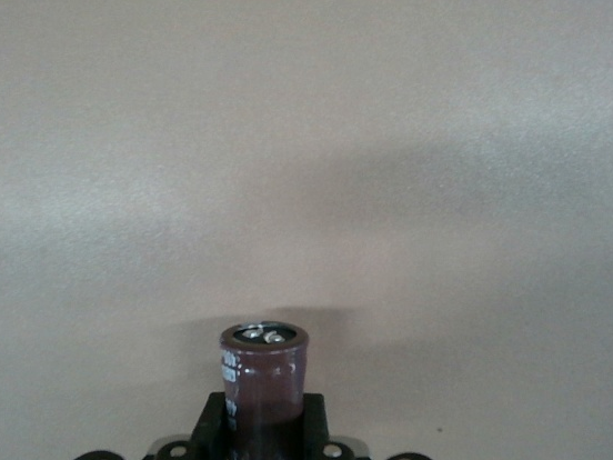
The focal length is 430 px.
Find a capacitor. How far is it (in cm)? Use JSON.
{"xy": [263, 419], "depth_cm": 13.3}
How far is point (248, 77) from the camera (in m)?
0.162
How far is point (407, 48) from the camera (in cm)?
15.9
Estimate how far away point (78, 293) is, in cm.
17.9
